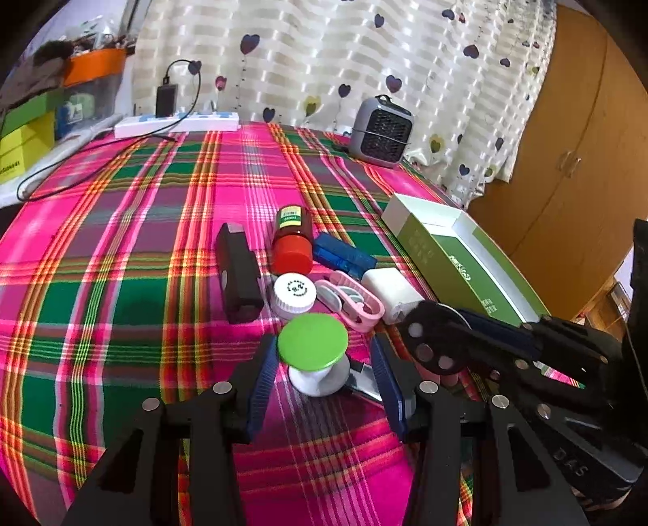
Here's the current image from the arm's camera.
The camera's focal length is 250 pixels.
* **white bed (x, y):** not visible
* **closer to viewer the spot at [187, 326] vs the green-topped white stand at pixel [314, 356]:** the green-topped white stand at pixel [314, 356]
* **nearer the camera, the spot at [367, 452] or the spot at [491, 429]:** the spot at [491, 429]
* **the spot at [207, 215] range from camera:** 0.20 m
